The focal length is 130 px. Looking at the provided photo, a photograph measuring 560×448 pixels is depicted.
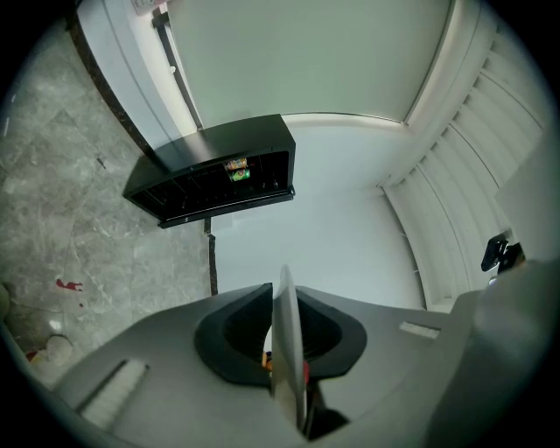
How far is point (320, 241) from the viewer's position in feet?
5.105

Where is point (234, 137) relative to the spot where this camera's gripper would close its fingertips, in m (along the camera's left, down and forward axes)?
(0.241, -0.472, 0.464)

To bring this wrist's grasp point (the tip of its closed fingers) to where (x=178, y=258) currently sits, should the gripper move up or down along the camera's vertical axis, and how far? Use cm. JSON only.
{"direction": "down", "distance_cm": 27.2}

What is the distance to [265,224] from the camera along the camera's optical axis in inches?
65.02

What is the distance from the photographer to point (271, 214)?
66.85 inches

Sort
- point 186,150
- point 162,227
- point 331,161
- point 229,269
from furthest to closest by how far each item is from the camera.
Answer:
point 229,269, point 331,161, point 162,227, point 186,150

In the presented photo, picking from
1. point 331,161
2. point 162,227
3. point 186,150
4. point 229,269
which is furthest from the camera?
point 229,269

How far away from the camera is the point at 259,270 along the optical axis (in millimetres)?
1444

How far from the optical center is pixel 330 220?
5.446 feet

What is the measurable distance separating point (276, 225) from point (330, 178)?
2.816ft

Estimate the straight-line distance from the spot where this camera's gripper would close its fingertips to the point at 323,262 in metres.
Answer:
1.494

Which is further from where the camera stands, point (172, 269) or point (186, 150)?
point (172, 269)

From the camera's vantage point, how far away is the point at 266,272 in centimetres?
143.5

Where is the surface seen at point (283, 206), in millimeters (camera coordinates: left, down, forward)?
(-40, -207, 1737)

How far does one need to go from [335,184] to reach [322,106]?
3.064ft

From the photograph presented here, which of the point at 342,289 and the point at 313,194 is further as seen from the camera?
the point at 313,194

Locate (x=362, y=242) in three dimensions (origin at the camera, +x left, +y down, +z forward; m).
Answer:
(-1.055, 0.274, 1.538)

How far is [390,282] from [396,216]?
1.012 meters

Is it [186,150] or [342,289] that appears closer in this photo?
[186,150]

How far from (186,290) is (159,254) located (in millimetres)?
437

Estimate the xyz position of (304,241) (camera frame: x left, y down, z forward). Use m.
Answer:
(-0.279, 0.245, 1.563)

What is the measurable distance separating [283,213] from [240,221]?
1.856 feet

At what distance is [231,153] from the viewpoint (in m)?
0.524

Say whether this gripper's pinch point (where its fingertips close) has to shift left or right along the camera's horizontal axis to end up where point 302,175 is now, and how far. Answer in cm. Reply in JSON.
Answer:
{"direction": "right", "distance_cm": 21.4}

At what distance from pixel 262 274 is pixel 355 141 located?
165.6cm

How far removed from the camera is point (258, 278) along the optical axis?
141.0cm

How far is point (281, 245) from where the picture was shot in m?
1.554
